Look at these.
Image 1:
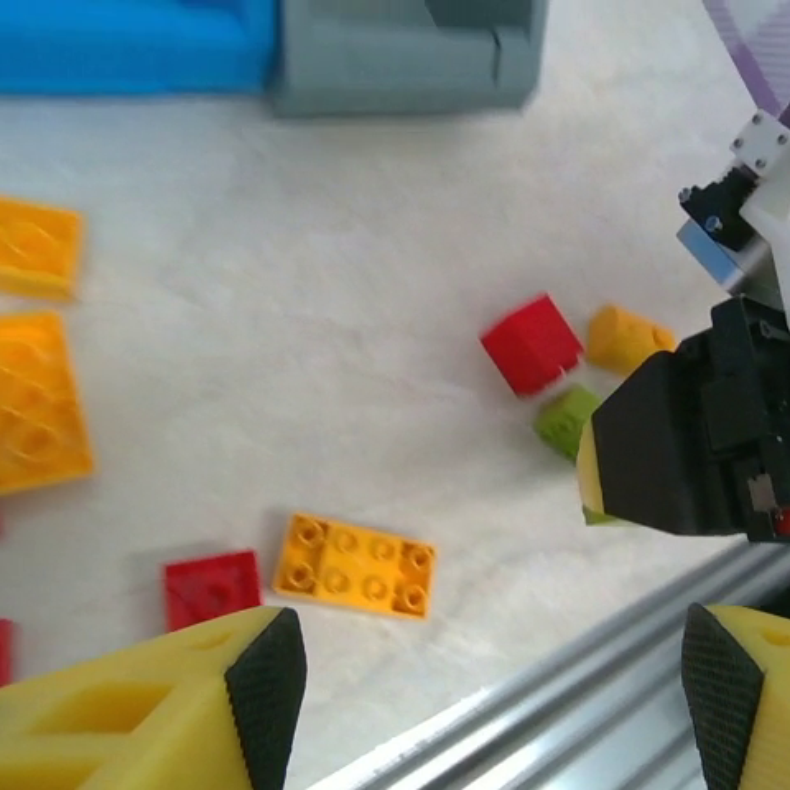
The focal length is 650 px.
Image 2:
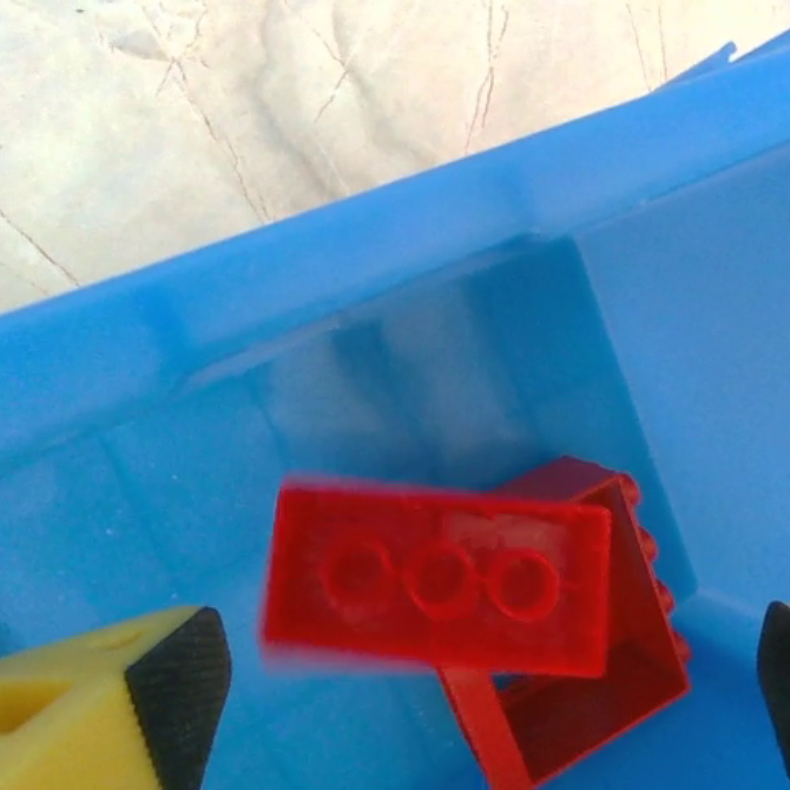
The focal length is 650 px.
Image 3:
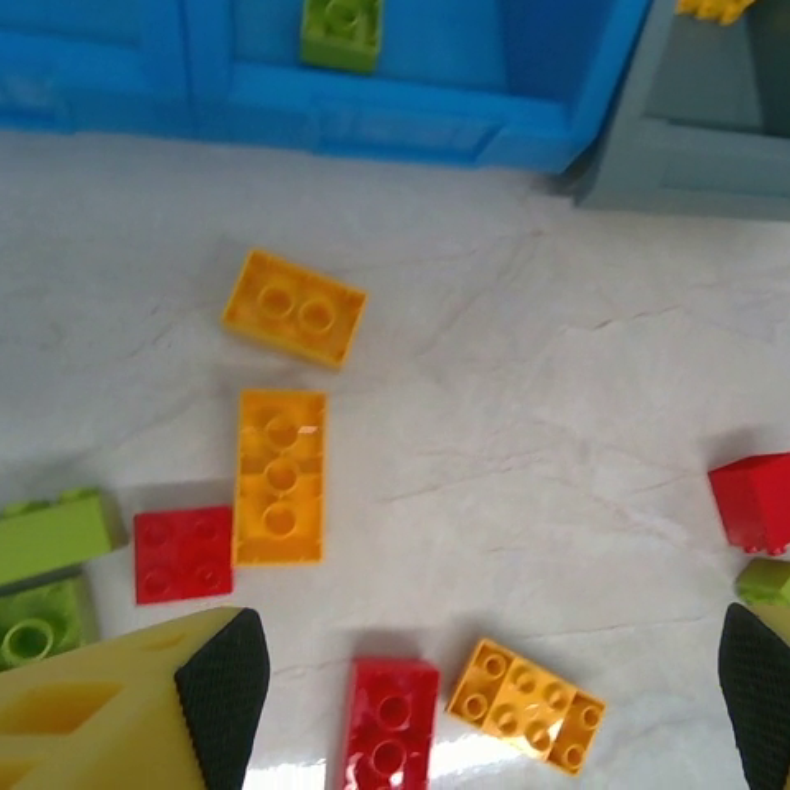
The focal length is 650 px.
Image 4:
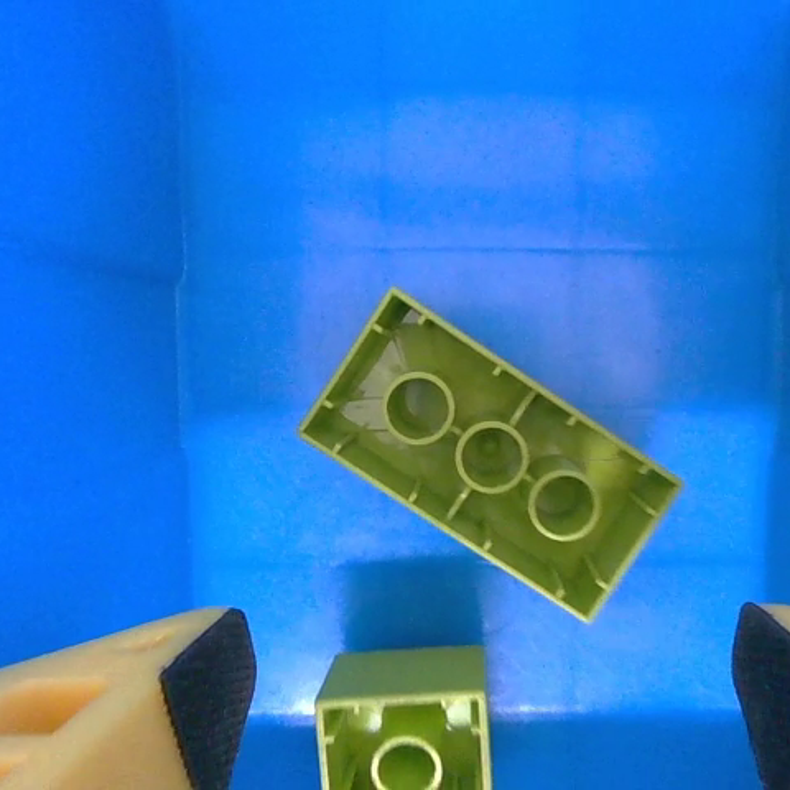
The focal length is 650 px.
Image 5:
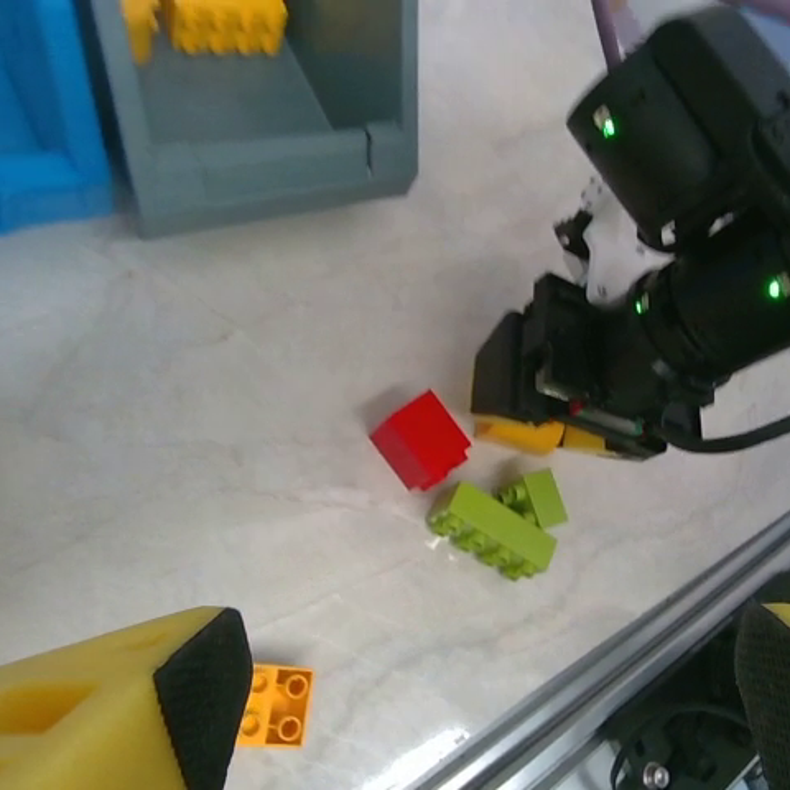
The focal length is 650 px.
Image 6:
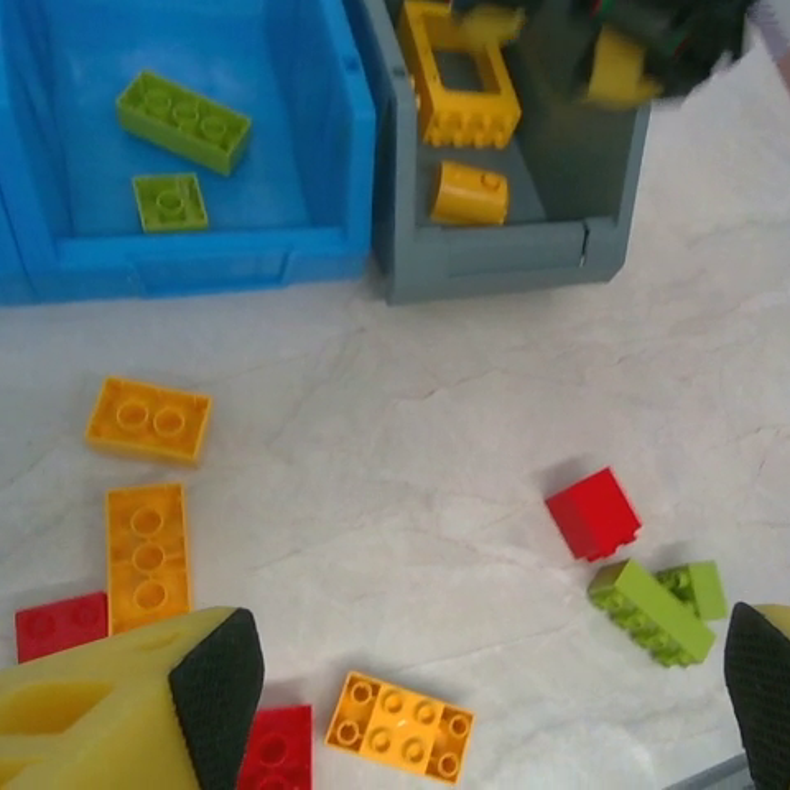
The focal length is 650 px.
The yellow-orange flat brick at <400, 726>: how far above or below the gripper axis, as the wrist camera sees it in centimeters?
Down by 18.6 cm.

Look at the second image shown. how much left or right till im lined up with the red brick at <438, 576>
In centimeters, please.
Left by 1.0 cm.

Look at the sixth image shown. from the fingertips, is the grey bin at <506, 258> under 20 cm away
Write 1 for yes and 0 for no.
0

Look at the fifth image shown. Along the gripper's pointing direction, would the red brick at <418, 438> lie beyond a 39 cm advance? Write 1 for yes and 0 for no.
0

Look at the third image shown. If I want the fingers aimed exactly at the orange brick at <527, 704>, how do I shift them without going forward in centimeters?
Right by 1.5 cm, then down by 15.0 cm.

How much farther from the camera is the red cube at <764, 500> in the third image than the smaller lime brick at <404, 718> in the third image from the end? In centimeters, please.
17.4 cm.

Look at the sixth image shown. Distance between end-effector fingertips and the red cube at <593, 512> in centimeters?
26.5 cm.

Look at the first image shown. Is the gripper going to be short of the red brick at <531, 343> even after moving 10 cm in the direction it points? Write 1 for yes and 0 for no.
1

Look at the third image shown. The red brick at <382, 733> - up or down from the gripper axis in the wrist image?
Down.

